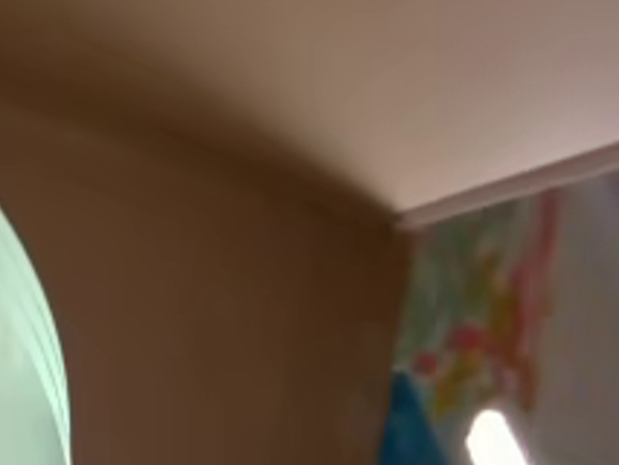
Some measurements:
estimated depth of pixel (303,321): 108.3cm
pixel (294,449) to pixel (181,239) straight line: 26.1cm
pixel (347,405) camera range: 110.2cm
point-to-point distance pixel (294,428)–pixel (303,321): 11.8cm
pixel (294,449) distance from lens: 107.2cm
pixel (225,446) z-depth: 103.6cm
